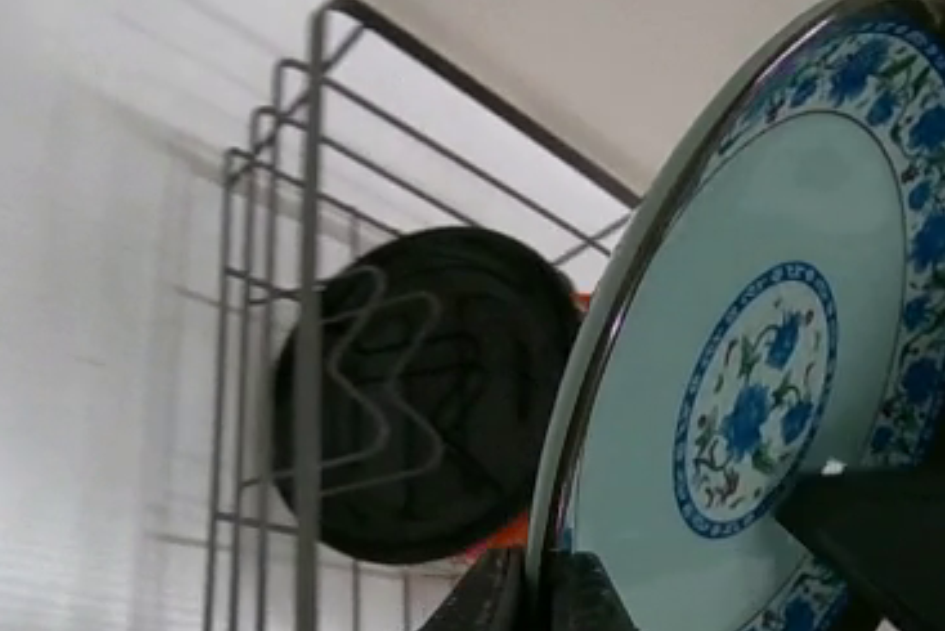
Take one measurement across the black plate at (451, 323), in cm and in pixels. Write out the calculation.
True size ≈ 14.4 cm
Edges: (447, 555), (451, 228)
Apparent size = sqrt((451 - 447)^2 + (555 - 228)^2) = 327 px
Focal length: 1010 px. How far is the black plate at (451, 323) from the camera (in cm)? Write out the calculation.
Distance from the camera = focal length * true size / apparent size = 1010 * 14.4 / 327 = 44.5 cm
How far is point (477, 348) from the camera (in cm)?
42.4
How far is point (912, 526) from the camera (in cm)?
20.1
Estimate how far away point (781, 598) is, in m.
0.221
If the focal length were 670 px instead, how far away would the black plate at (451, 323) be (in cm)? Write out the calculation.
Distance from the camera = focal length * true size / apparent size = 670 * 14.4 / 327 = 29.5 cm
